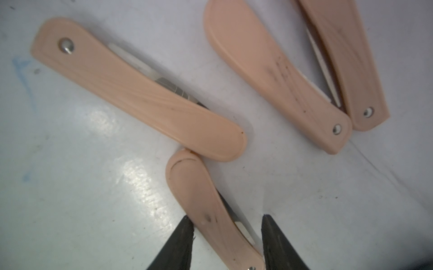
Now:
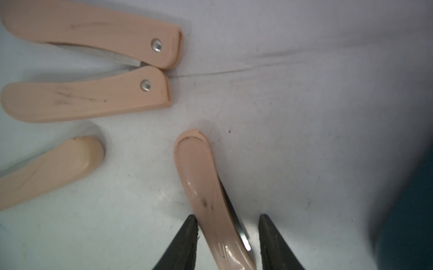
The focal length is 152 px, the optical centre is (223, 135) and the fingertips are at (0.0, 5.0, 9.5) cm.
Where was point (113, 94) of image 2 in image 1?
[314, 113]
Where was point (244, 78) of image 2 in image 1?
[372, 174]
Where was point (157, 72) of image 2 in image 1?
[351, 128]
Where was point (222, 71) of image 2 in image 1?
[368, 159]
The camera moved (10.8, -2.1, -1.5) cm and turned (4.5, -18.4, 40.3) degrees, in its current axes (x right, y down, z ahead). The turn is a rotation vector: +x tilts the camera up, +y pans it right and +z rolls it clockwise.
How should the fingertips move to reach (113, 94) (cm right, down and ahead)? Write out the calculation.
In image 1: (314, 113)
Lens distortion: small
With the camera's turn undone = (314, 113) rotated by (-4.5, 18.4, -40.3) degrees = (345, 36)
Disparity in x = 345 − 113 = 232 px
Pixels from centre = 345 − 223 = 122 px
Depth = (focal length × move right − pixels from centre × move ahead) ÷ disparity = (152 × 10.8 − 122 × (-1.5)) ÷ 232 = (1641.6 − (-183)) ÷ 232 = 1824.6 ÷ 232 = 7.9 cm
Right of the camera = (x − centre x) × depth ÷ focal length = (113 − 223) × 7.9 ÷ 152 = -5.7 cm
Down from the camera = (y − centre y) × depth ÷ focal length = (94 − 135) × 7.9 ÷ 152 = -2.1 cm
From the fingertips = (right, down, depth) − fingertips = (-5.7, -2.1, 7.9) − (0.0, 5.0, 9.5) = (-5.7, -7.1, -1.6) cm
Between the fingers? no
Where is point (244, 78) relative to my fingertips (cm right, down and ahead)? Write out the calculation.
In image 1: (372, 174)
Lens distortion: small
With the camera's turn undone = (372, 174) rotated by (-4.5, 18.4, -40.3) degrees = (501, 23)
Disparity in x = 501 − 244 = 257 px
Pixels from centre = 501 − 223 = 278 px
Depth = (focal length × move right − pixels from centre × move ahead) ÷ disparity = (152 × 10.8 − 278 × (-1.5)) ÷ 257 = (1641.6 − (-417)) ÷ 257 = 2058.6 ÷ 257 = 8.0 cm
Right of the camera ≈ 1.1 cm
Down from the camera ≈ -2.8 cm
From the fingertips = (right, down, depth) − fingertips = (1.1, -2.8, 8.0) − (0.0, 5.0, 9.5) = (1.1, -7.8, -1.5) cm
Between the fingers? no
